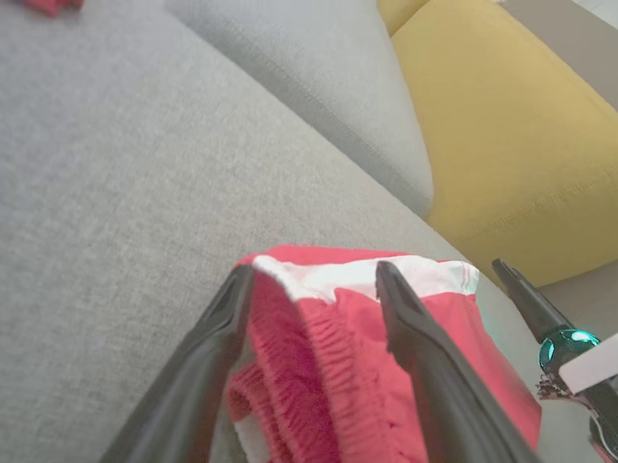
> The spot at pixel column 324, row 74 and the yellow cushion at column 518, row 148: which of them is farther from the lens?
the yellow cushion at column 518, row 148
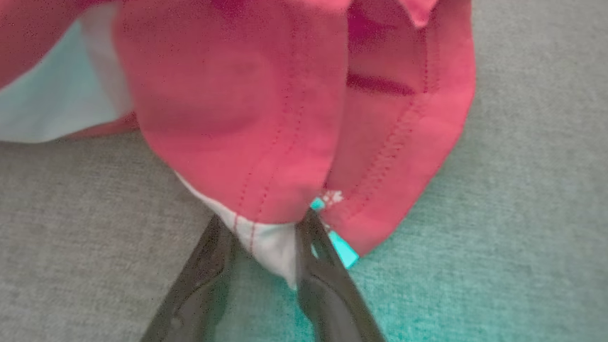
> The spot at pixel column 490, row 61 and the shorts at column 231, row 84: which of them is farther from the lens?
the spot at pixel column 490, row 61
